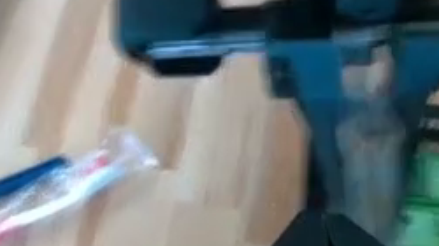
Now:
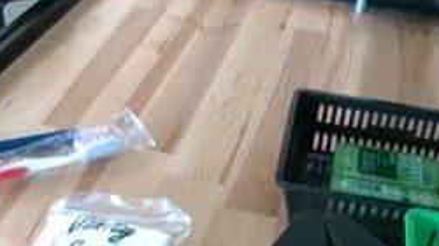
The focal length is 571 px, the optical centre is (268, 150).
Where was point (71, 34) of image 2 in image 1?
out of view
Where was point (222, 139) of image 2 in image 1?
[228, 139]
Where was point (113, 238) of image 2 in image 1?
out of view
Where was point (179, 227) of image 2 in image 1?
out of view
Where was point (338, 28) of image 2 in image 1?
out of view
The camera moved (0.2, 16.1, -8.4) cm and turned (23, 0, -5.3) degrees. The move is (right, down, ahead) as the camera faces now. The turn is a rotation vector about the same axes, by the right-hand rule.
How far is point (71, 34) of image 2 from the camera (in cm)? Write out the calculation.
Match in image 1: out of view, so can't triangulate
Depth ≈ 57.8 cm
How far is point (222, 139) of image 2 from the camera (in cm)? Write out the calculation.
Match in image 1: (228, 139)
Lens distortion: small
Corrected for the turn = (228, 139) rotated by (-23, 0, 5.3) degrees = (215, 375)
Parallax in y = 375 - 139 = 236 px
Pixels from centre = 375 - 150 = 225 px
Depth = (focal length · move down - pixels from centre · move ahead) / parallax = (571 · 16.1 - 225 · (-8.4)) / 236 = (9193.1 - (-1890)) / 236 = 11083.1 / 236 = 47.0 cm
